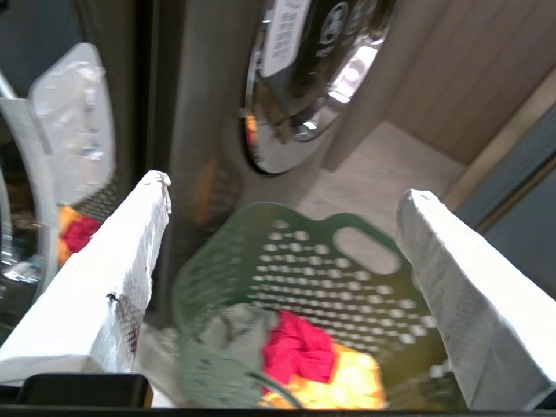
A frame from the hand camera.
range offset the surface at [552, 132] behind the surface at [262, 195] ... 11.8 cm
point-to-point distance the surface at [512, 147]–the surface at [262, 195] ... 56.5 cm
camera depth of the surface at [384, 400] ... 60.4 cm
the surface at [437, 358] range from camera ... 54.5 cm
the surface at [499, 195] depth value ... 92.4 cm
